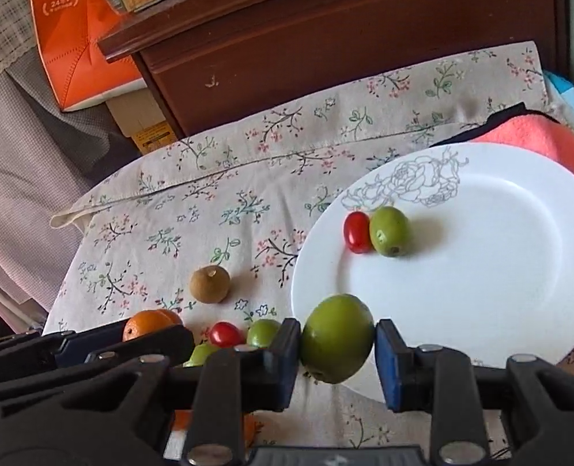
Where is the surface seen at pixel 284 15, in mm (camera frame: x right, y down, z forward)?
(-7, -205, 370)

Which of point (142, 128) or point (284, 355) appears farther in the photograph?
point (142, 128)

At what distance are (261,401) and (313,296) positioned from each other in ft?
0.586

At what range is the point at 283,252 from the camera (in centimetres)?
32.6

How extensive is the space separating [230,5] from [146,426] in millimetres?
372

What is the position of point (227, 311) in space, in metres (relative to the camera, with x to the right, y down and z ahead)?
(-0.043, 0.056, 0.306)

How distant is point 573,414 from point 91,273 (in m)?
0.428

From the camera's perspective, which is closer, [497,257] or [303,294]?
[497,257]

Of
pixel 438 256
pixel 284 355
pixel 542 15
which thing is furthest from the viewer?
pixel 542 15

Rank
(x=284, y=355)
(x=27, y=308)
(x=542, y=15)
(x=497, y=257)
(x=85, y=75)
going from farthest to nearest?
1. (x=27, y=308)
2. (x=85, y=75)
3. (x=542, y=15)
4. (x=497, y=257)
5. (x=284, y=355)

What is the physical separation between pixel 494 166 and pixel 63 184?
0.578 metres

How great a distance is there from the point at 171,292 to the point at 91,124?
1.255 ft

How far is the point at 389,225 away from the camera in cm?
26.6

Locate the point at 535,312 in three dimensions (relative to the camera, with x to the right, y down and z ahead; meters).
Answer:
(0.131, 0.043, 0.199)

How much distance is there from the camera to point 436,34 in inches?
14.58

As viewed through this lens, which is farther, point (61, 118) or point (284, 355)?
point (61, 118)

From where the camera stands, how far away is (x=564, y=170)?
23.8cm

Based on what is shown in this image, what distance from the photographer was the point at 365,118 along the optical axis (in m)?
0.393

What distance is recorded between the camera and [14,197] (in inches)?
22.73

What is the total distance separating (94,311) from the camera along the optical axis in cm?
36.5

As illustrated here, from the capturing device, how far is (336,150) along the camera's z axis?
0.400 meters

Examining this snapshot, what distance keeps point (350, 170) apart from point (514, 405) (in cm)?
30.9

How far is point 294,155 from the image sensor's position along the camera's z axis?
0.419 m
